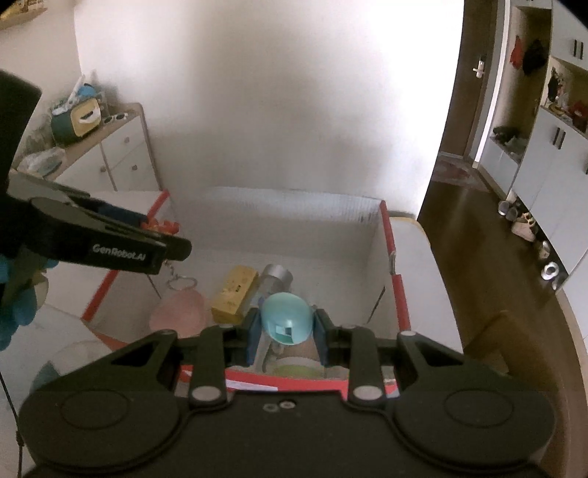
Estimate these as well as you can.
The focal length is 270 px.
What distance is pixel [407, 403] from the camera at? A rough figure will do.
0.05 m
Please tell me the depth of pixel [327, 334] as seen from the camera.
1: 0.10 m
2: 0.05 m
1
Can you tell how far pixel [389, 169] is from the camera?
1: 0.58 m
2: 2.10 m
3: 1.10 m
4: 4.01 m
3
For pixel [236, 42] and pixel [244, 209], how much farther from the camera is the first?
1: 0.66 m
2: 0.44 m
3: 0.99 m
2
